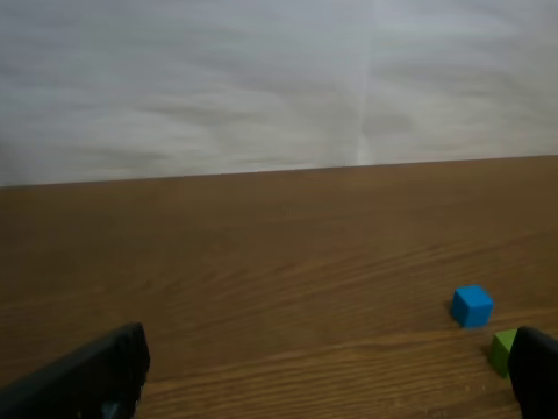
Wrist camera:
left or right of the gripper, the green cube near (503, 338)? Right.
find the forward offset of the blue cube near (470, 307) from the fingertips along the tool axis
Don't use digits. Twenty centimetres.
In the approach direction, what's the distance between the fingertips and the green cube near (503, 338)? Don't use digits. Seventeen centimetres.
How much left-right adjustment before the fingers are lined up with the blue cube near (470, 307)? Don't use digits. Right: twelve centimetres.
